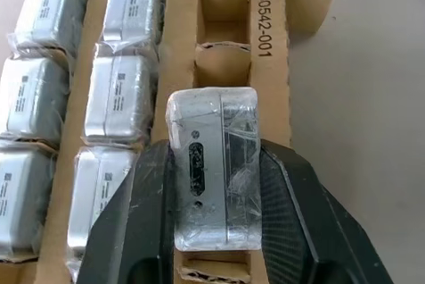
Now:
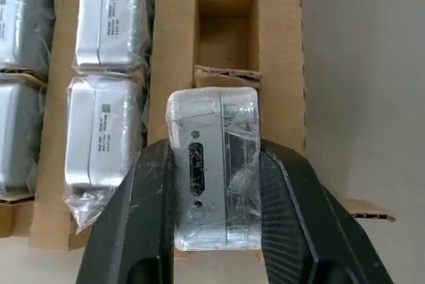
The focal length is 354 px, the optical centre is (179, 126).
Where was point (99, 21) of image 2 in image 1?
[106, 98]
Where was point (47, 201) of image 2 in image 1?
[49, 262]
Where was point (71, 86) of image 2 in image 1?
[79, 155]
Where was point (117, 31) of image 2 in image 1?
[121, 107]
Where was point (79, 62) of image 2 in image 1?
[87, 134]
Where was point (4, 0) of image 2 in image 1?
[26, 78]
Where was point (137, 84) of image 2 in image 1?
[138, 154]
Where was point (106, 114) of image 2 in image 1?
[108, 182]
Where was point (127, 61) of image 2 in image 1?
[130, 133]
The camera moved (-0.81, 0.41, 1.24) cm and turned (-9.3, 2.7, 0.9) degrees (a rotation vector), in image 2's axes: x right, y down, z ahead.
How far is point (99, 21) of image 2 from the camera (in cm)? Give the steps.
Same point in image 1: (106, 98)
Lens distortion: small
Corrected for the turn = (106, 98) rotated by (9.3, -2.7, -0.9) degrees = (85, 40)
Shift in y = 40 - 21 = 19 px
Pixels from centre = 40 - 126 = -86 px
Depth = (focal length * move down - pixels from centre * move ahead) / shift = (354 * 0.41 - (-86) * 1.24) / 19 = (145.14 - (-106.64)) / 19 = 251.78 / 19 = 13.3 cm
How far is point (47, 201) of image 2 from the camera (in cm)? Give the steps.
Same point in image 1: (49, 262)
Lens distortion: small
Corrected for the turn = (49, 262) rotated by (9.3, -2.7, -0.9) degrees = (38, 203)
Shift in x = 38 - 47 = -9 px, too small to triangulate
Depth ~ 13.7 cm
